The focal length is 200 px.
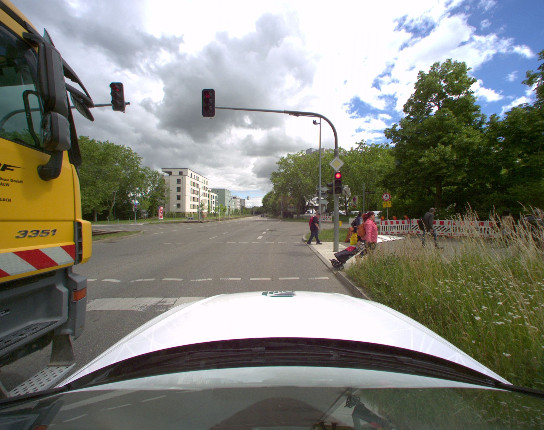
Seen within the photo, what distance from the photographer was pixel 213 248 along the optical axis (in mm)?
9243

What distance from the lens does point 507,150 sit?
433 inches

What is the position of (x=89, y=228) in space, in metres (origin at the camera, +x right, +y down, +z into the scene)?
(-1.65, 0.12, 1.80)

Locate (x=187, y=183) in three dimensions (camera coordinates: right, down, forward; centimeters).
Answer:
(-3170, -1086, 7327)

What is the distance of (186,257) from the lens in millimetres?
7379

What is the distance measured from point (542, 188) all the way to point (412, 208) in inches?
305

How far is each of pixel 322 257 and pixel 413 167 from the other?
11863 mm

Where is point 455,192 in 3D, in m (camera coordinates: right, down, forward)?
(13.45, -1.59, 15.24)

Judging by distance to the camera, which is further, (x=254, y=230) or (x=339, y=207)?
(x=339, y=207)

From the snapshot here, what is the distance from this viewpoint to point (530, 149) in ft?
37.0

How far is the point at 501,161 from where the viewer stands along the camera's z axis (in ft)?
42.4

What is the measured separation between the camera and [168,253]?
808cm

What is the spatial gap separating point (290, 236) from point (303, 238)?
210cm

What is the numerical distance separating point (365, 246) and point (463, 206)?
1812cm

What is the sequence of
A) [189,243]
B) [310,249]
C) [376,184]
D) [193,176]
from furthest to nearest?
[193,176] > [376,184] > [189,243] > [310,249]

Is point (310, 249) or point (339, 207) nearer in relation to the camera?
point (310, 249)

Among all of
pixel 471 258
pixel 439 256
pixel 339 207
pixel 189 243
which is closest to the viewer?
pixel 471 258

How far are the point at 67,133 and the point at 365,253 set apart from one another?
4.80 m

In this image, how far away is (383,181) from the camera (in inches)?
641

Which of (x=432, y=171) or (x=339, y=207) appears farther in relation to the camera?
(x=339, y=207)

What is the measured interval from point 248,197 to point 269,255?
153 feet

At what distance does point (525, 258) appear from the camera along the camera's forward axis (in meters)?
2.71

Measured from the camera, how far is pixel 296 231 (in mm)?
17133
